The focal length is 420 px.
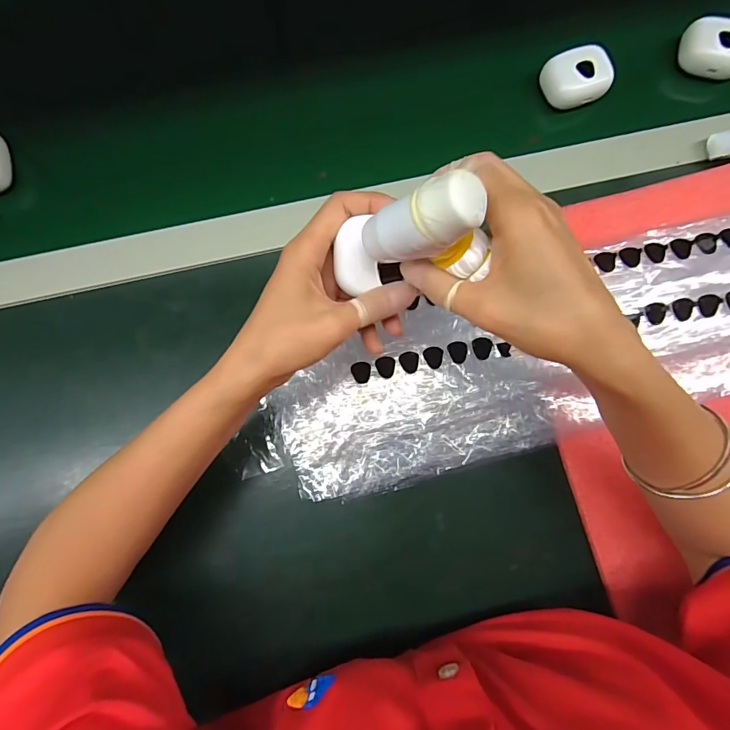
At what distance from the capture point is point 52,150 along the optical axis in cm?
63.8

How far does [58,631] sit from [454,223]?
0.283 meters

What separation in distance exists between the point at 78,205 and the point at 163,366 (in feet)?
1.603

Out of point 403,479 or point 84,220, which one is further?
point 84,220

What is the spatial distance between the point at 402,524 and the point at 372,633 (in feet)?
0.255

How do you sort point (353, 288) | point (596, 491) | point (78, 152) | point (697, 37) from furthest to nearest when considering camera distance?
point (78, 152), point (697, 37), point (596, 491), point (353, 288)

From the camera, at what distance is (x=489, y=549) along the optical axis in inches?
12.53

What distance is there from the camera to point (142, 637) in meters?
0.242

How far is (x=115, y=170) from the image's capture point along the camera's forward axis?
0.706 m

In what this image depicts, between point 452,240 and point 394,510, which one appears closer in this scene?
point 452,240

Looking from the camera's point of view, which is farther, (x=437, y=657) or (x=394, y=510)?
(x=394, y=510)

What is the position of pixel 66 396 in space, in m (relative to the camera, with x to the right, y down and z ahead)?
(-0.247, 0.026, 0.346)

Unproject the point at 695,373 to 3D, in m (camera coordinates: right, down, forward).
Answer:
(0.259, 0.007, 0.326)

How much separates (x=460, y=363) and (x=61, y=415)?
33.0 cm

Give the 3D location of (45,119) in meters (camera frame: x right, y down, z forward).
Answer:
(-0.485, -0.372, 0.631)

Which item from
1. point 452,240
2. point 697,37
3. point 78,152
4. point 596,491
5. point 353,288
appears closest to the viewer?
point 452,240

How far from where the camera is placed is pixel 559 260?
0.179 metres

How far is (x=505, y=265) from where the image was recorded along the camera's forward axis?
0.615 feet

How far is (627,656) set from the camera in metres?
0.216

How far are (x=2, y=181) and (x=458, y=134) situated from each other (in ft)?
2.525

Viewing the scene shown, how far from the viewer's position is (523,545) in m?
0.320

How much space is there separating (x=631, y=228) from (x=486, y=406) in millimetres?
192

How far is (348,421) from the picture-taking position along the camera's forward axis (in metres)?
0.334
